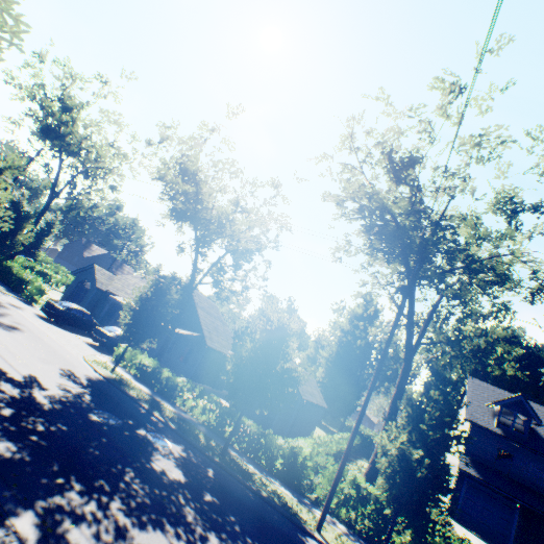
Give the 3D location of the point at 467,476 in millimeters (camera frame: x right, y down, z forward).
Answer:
(14713, 15255, 26249)

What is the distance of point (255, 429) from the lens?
57.7 feet

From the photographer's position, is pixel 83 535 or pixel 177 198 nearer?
pixel 83 535

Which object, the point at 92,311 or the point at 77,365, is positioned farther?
the point at 92,311

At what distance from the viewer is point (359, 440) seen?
44556 mm

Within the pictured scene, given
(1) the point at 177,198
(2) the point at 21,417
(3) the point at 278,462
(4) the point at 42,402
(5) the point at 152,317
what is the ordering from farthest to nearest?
(1) the point at 177,198, (5) the point at 152,317, (3) the point at 278,462, (4) the point at 42,402, (2) the point at 21,417

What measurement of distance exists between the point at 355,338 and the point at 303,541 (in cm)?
5078

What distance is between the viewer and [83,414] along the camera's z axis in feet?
39.6

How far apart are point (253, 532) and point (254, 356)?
6613mm

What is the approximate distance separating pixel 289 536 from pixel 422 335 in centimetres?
1392

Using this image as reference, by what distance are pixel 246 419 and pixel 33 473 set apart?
11.6 metres

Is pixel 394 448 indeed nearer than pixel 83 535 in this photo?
No

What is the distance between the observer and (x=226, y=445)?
15468mm

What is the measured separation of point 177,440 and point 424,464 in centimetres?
959

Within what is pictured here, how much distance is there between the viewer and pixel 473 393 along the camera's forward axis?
100 feet

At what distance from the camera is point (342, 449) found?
3126 cm

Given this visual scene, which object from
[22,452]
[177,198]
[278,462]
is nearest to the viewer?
[22,452]

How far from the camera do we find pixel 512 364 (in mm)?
57306

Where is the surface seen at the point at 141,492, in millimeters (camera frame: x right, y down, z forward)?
(-3465, 5781, 9266)

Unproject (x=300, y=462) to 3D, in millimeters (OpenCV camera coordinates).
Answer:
(1367, 8969, 16579)

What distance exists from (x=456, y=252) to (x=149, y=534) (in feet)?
56.8

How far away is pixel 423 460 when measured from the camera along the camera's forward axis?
1199cm

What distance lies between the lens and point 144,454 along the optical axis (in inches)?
454
